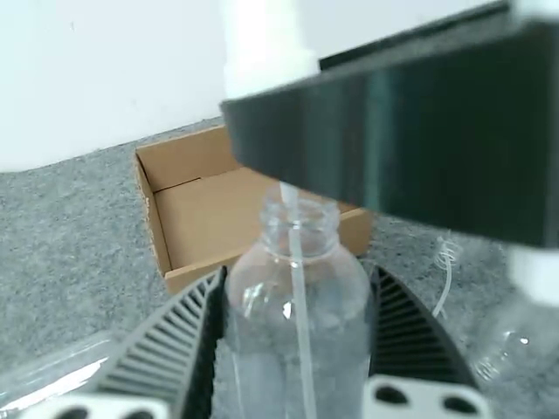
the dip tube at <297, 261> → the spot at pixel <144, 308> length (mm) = 302
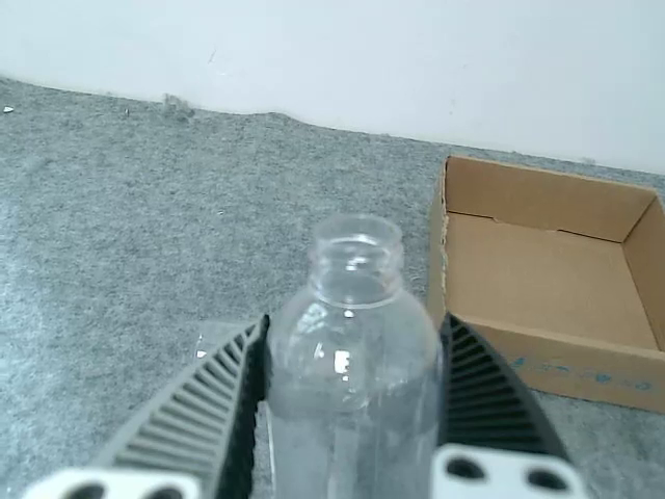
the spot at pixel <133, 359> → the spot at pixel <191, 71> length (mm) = 344
